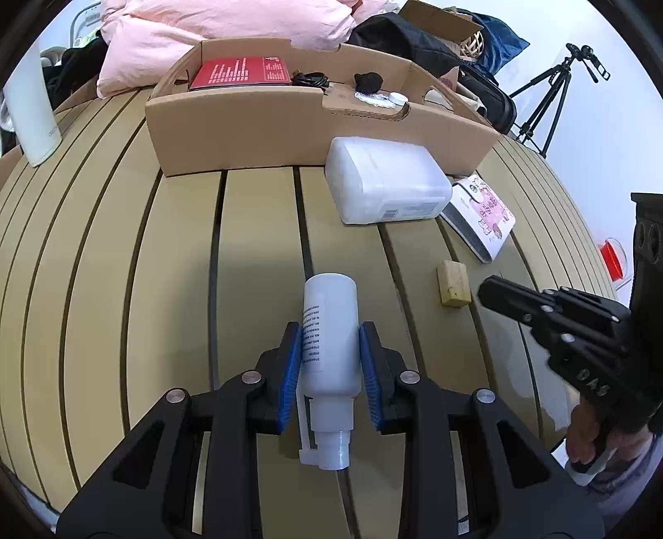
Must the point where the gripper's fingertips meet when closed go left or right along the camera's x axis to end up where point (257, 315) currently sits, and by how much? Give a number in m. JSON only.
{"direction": "left", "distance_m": 0.039}

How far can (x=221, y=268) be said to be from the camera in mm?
141

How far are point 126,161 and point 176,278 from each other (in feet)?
0.479

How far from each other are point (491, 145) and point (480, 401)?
0.832ft

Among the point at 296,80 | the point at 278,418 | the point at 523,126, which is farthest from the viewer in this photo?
the point at 523,126

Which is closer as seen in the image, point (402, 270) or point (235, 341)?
point (235, 341)

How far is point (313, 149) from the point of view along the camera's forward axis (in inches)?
7.19

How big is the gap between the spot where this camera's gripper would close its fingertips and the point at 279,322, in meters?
0.027

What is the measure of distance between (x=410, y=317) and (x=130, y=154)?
0.277m

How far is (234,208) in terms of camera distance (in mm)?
164

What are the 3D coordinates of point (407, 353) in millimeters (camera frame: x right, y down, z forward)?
(47, 53, 142)

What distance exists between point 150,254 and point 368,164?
153mm

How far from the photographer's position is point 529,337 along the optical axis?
169 mm

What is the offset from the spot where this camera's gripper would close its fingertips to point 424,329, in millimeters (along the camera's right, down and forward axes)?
(61, 7, 21)

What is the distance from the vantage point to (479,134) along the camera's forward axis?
0.630ft

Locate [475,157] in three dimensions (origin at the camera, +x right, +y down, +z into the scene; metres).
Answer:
(0.154, -0.113, 0.220)

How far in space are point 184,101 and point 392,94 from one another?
0.989 ft

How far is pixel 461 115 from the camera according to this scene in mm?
233

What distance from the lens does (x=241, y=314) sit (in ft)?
0.432

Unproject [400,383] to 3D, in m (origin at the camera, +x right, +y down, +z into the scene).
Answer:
(0.023, 0.038, 0.074)

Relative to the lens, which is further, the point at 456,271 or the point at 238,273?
the point at 456,271

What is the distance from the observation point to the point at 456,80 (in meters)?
0.466

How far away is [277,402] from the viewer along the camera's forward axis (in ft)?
0.229

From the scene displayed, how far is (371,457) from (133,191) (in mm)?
244

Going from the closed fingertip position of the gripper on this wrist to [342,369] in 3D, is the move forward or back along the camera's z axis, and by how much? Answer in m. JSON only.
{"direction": "back", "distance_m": 0.030}

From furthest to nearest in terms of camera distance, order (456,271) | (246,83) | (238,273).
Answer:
(246,83) → (456,271) → (238,273)

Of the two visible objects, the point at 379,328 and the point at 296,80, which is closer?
the point at 379,328
